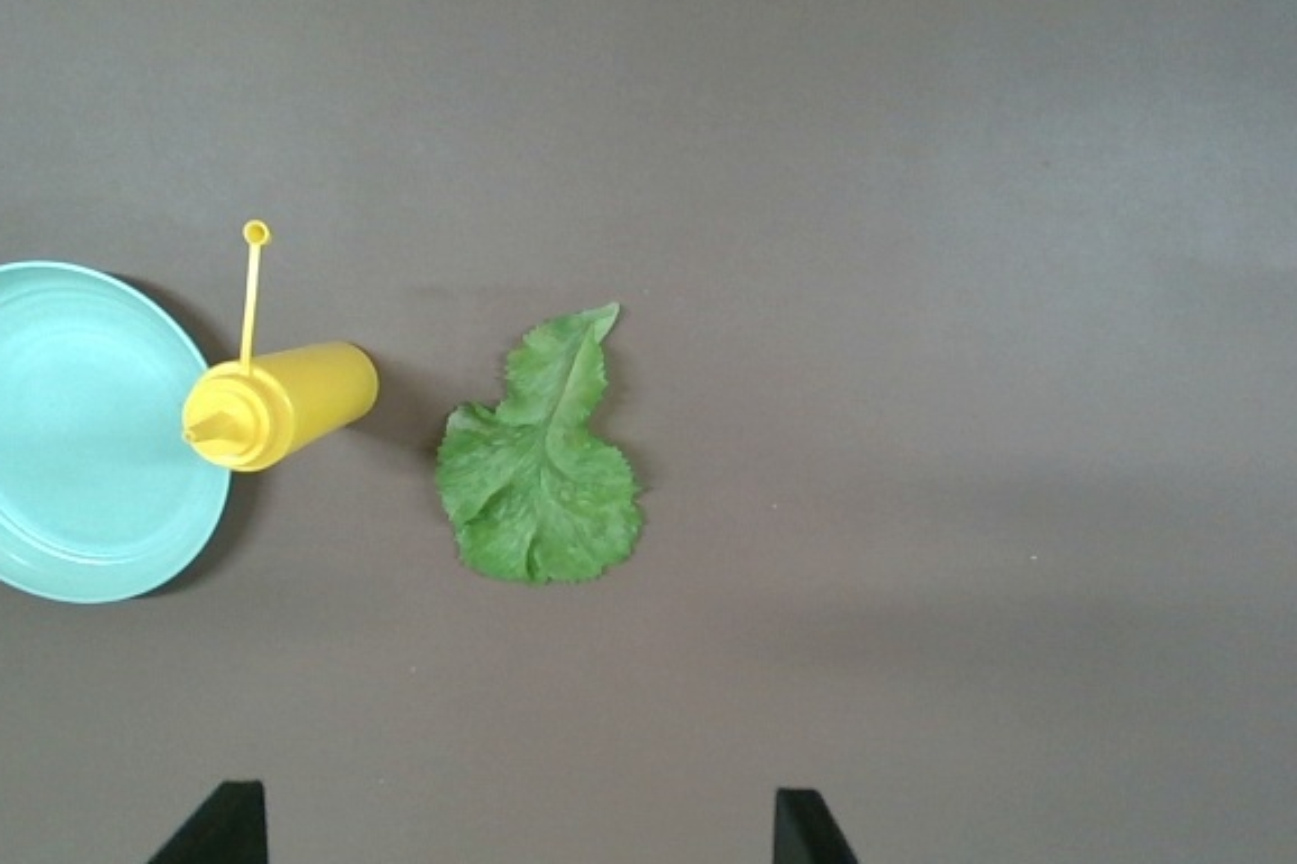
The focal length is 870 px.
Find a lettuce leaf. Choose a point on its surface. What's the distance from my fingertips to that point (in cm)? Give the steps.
Where the fingertips would meet: pixel (527, 806), depth ≈ 16.4 cm
Lettuce leaf: pixel (541, 476), depth ≈ 50.4 cm
Ahead = object depth - fingertip depth = 50.4 - 16.4 = 34.0 cm
Right of the fingertips ≈ -1.4 cm
Down from the fingertips ≈ -6.8 cm
Straight-line distance = √(ahead² + right² + down²) = √(34.0² + (-1.4)² + (-6.8)²) = 34.7 cm
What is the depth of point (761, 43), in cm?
45.4
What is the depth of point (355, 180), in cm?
48.0
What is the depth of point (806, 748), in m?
0.55
